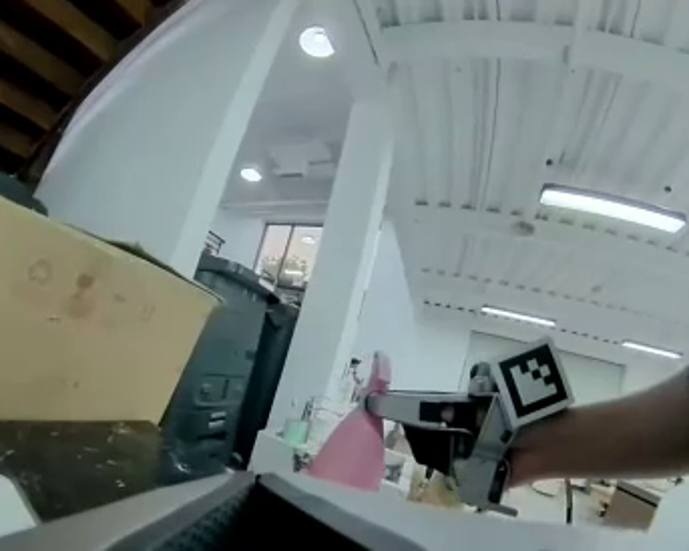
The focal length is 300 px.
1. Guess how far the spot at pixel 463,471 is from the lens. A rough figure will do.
About 26 cm
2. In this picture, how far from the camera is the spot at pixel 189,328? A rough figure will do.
About 52 cm
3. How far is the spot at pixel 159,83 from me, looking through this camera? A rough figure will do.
About 114 cm
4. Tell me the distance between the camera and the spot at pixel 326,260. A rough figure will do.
About 157 cm
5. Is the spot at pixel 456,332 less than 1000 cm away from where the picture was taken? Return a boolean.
True
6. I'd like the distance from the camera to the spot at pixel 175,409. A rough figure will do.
About 86 cm
